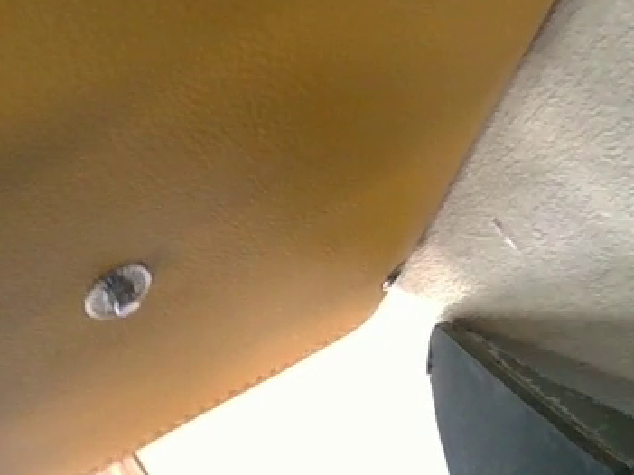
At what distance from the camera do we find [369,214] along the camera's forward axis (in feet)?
0.41

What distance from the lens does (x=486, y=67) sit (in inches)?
4.17

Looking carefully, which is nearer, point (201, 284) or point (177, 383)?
point (201, 284)

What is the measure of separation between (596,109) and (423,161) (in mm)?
25

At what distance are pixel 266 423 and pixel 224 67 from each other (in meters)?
0.20

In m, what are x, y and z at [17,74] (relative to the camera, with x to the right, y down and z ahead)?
(-0.025, -0.013, 0.061)

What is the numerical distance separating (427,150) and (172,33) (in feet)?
0.19

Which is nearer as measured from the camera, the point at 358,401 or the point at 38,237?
the point at 38,237

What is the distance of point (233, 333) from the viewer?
5.10 inches

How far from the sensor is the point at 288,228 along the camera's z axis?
0.11 m

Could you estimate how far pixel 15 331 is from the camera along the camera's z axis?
0.296ft

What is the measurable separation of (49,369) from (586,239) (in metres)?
0.08

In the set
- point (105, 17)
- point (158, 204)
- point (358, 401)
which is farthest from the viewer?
point (358, 401)

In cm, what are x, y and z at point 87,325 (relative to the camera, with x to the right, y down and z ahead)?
(-3.0, 1.2, 9.9)

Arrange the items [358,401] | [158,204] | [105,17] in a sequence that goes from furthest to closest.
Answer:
[358,401], [158,204], [105,17]

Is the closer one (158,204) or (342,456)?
(158,204)

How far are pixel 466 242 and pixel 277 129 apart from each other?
0.193 ft

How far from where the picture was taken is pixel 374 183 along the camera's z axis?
11.6 cm

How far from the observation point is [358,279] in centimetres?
14.5

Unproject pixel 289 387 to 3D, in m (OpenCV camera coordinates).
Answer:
(-0.009, 0.044, 0.228)

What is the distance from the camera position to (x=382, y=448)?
0.658 feet

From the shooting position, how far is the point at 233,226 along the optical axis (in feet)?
0.33

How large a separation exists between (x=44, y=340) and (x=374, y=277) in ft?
0.23
